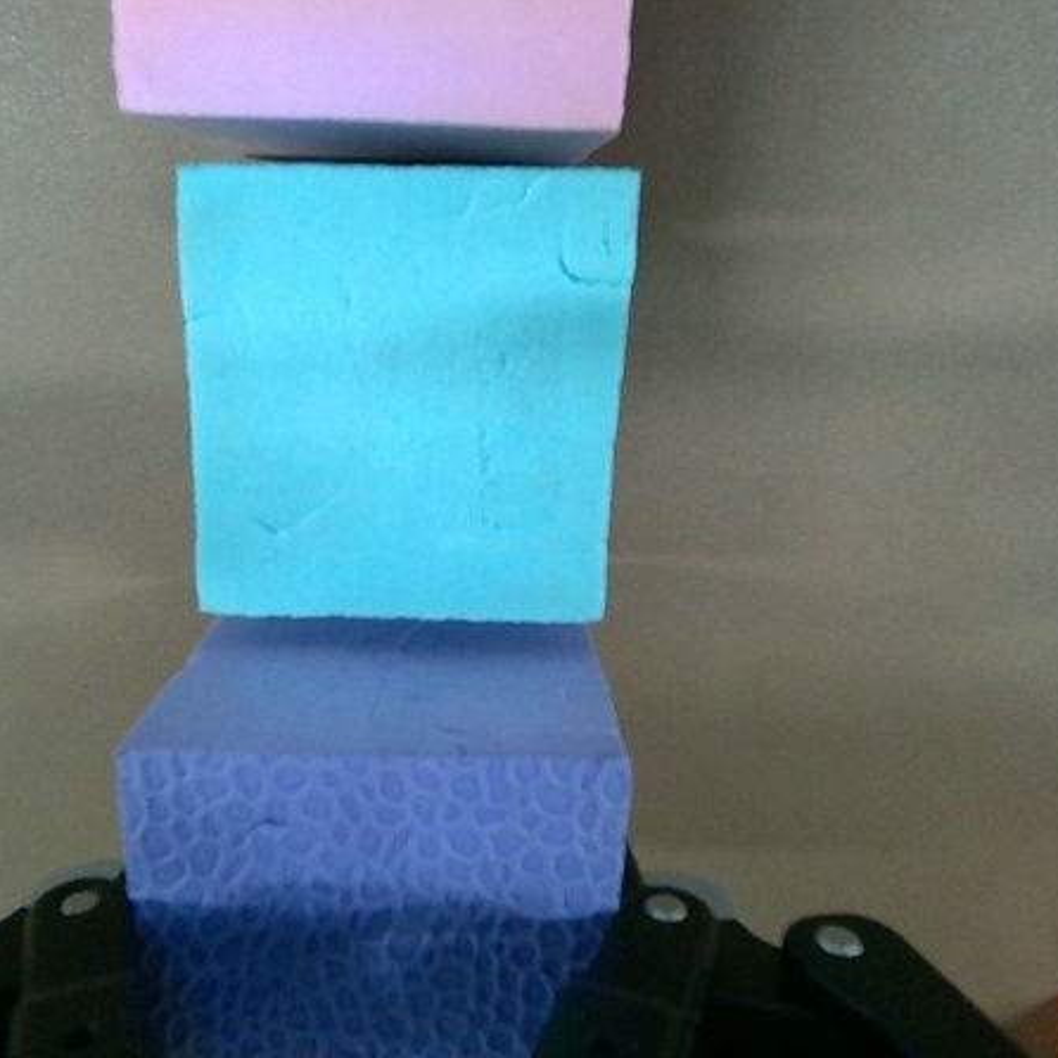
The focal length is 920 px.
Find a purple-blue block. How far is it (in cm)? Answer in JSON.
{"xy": [378, 810], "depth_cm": 10.8}
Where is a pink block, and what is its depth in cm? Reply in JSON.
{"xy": [404, 39], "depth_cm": 10.7}
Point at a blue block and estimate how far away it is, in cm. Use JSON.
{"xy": [409, 333], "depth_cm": 11.9}
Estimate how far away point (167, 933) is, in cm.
11.2
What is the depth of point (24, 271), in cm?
17.5
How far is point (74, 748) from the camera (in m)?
0.205
